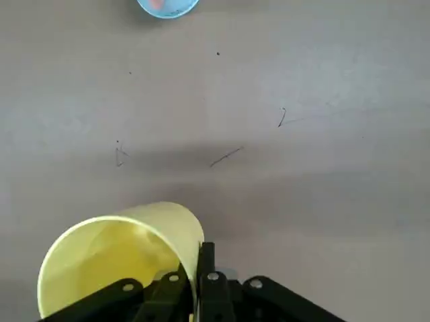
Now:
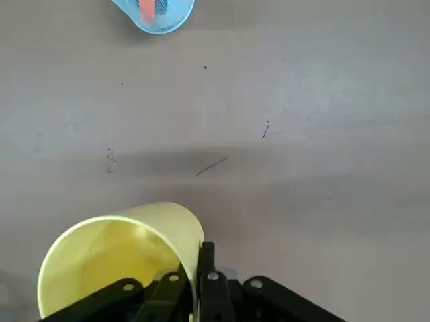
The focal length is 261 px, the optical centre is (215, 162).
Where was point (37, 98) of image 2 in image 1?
[41, 89]
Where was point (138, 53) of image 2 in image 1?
[147, 40]
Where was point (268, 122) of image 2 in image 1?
[284, 109]
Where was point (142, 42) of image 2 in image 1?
[151, 28]
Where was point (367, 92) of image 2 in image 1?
[390, 77]
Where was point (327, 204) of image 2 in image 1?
[346, 195]
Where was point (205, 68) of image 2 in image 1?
[217, 54]
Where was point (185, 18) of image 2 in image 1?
[196, 1]
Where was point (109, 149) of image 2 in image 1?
[117, 142]
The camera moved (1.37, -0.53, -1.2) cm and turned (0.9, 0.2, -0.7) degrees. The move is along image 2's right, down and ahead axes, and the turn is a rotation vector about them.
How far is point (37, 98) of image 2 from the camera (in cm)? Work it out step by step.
Match in image 1: (41, 89)
Lens distortion: small
Corrected for the turn = (41, 89) rotated by (-0.9, -0.2, 0.7) degrees = (41, 91)
Disparity in y = 91 - 98 = -7 px, too small to triangulate
Estimated depth: about 33.2 cm
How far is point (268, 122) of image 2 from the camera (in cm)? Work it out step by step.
Match in image 1: (284, 109)
Lens distortion: small
Corrected for the turn = (284, 109) rotated by (-0.9, -0.2, 0.7) degrees = (283, 114)
Disparity in x = 283 - 268 = 15 px
Pixels from centre = 283 - 215 = 68 px
Depth = (focal length * move right - pixels from centre * move ahead) / disparity = (261 * 1.37 - 68 * (-1.2)) / 15 = (357.57 - (-81.6)) / 15 = 439.17 / 15 = 29.3 cm
